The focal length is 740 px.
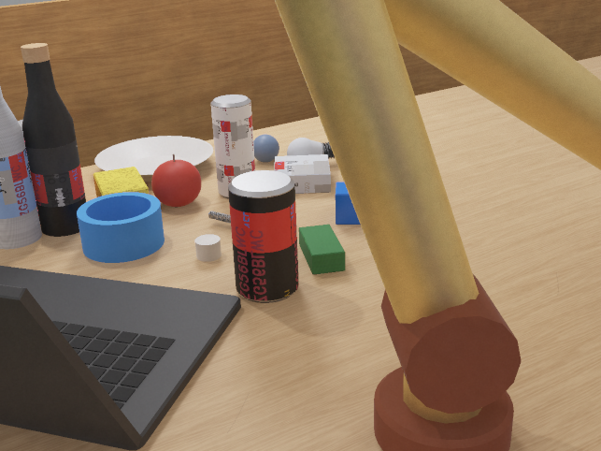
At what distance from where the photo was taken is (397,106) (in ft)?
1.422

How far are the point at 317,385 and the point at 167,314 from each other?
175 mm

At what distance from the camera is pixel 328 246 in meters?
0.814

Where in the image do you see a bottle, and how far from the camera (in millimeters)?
[0,159], 845 millimeters

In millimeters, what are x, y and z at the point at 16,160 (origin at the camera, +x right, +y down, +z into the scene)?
(-332, -76, 857)

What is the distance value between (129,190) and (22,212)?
13.4 centimetres

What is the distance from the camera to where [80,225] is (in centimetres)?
84.9

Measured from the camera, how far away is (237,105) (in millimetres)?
953

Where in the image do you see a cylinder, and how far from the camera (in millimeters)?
[207, 247], 836 millimeters

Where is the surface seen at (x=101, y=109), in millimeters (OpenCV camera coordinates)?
(-367, -214, 1355)

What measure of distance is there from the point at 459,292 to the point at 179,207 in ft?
1.872

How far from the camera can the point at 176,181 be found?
954 millimetres

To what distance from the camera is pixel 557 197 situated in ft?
3.200

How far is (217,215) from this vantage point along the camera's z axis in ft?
3.030

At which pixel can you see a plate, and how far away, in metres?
[153, 153], 1.175 metres

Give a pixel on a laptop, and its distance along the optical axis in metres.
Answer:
[35,368], 0.479 metres

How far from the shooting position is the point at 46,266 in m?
0.846

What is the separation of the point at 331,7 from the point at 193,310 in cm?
39.8
